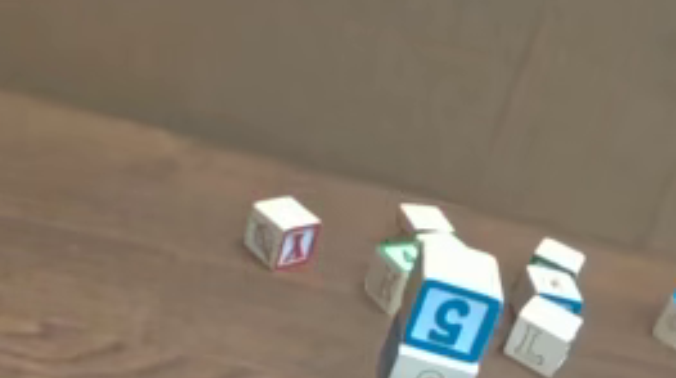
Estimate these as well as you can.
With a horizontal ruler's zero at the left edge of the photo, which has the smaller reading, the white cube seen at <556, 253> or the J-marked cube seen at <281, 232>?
the J-marked cube
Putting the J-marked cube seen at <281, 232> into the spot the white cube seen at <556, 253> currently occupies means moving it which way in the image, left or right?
right
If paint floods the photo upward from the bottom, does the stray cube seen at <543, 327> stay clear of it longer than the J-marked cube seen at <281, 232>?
no
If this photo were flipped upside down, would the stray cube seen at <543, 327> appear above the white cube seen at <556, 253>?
yes
